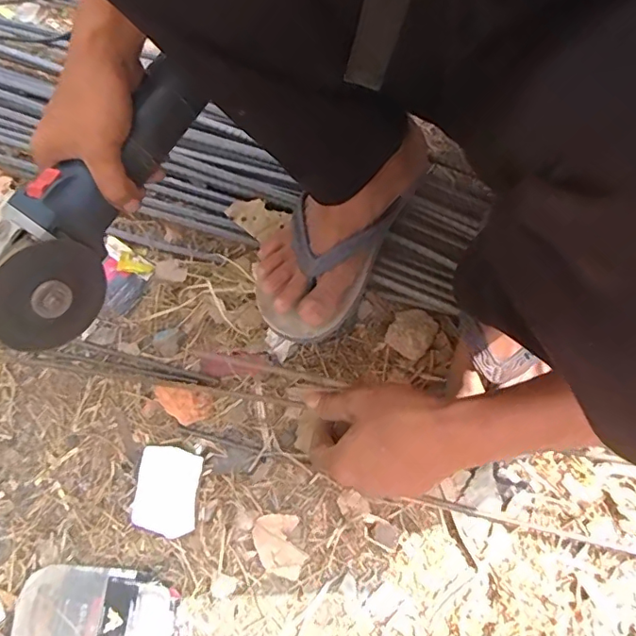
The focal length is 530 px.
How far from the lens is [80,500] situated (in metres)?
0.478

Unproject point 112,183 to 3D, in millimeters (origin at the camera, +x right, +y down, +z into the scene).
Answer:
(-155, -102, 404)

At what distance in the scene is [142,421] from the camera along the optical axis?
1.676 feet

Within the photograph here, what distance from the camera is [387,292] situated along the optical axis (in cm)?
54.2

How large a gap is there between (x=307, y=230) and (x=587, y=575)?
37.6cm

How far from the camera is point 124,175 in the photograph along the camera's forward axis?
1.337 feet

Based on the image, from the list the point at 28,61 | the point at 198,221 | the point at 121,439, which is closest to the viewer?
the point at 121,439

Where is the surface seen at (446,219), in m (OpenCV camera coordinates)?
(0.135, -0.104, 0.562)

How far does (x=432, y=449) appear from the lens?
1.131 feet

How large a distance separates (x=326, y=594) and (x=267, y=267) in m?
0.285

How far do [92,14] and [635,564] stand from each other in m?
0.583

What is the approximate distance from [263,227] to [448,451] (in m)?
0.312

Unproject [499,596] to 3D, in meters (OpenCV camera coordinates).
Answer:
(0.146, 0.224, 0.430)

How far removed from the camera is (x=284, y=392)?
1.716ft

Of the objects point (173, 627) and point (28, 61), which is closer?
point (173, 627)

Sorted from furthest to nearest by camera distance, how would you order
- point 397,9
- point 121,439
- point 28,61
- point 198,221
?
point 28,61, point 198,221, point 121,439, point 397,9

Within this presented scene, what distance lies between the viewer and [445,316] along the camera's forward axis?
53.1 centimetres

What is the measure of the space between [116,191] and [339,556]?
0.343 meters

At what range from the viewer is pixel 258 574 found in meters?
0.447

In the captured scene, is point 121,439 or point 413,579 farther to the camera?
point 121,439

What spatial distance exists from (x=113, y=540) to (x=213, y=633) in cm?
11.7

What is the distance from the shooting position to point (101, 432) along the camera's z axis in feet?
1.681
